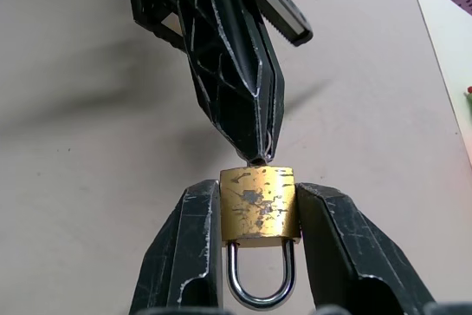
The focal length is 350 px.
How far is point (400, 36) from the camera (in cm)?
40.9
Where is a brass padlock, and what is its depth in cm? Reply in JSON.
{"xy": [257, 195], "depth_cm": 9.9}
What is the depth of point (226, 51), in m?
0.117
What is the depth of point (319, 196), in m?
0.083
